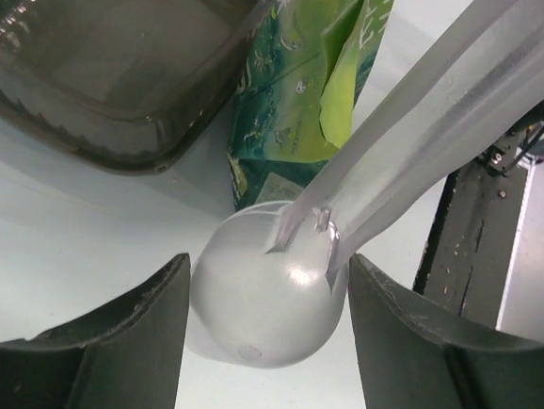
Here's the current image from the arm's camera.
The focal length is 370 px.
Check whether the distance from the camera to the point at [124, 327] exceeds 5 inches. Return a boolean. False
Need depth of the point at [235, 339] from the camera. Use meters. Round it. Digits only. 0.12
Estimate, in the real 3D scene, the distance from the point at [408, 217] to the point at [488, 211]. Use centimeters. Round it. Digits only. 14
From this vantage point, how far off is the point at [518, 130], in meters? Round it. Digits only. 0.55
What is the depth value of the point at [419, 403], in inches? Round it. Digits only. 3
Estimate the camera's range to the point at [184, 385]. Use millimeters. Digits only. 359
